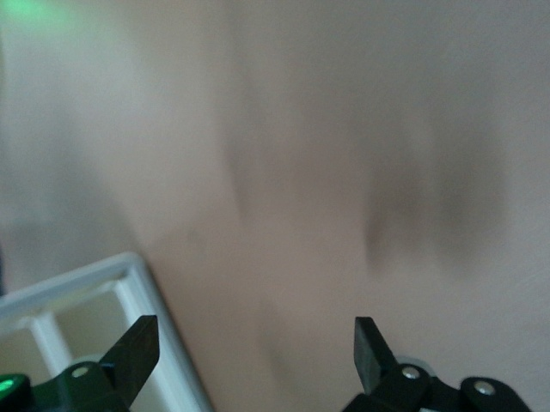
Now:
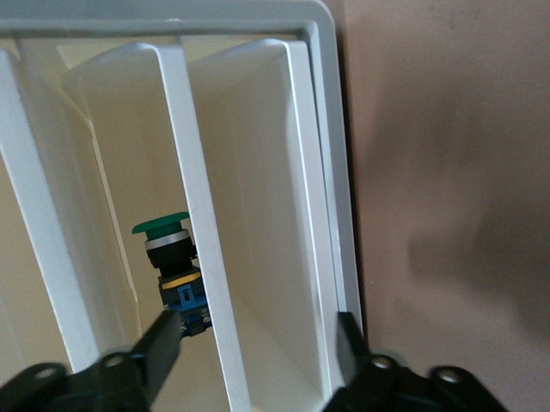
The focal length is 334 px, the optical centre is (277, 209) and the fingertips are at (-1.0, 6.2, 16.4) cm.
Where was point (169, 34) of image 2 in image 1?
[41, 305]
